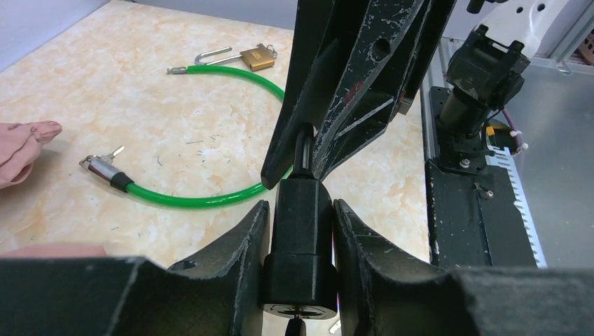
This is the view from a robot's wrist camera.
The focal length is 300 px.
depth of point [372, 64] - 12.9 centimeters.
point [29, 246] ↔ point [372, 64] distance - 38.9 centimeters.
farthest of point [29, 246] and point [522, 241] - Point [522, 241].
point [49, 91] depth value - 48.2 centimeters.
point [256, 189] to point [243, 208] straight line - 2.8 centimeters.
nearest pick (point [181, 29], point [243, 208]) - Point [243, 208].
point [256, 189] camera range - 38.3 centimeters.
